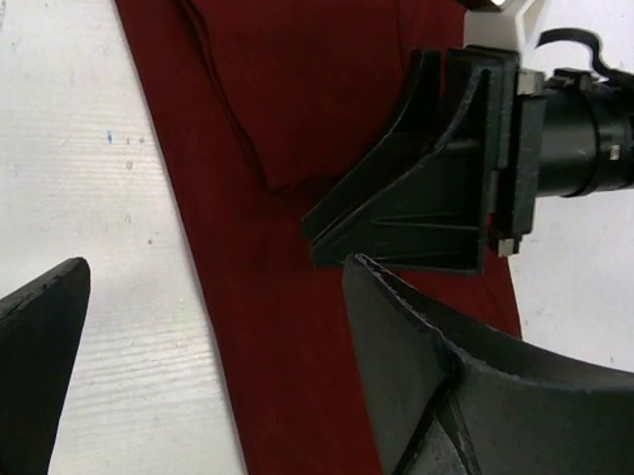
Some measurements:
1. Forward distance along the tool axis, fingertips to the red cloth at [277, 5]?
22.1 cm.
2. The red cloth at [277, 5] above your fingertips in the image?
Yes.
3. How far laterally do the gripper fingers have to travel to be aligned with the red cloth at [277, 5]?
3.0 cm to the right.
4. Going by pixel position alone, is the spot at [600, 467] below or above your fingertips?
Below.
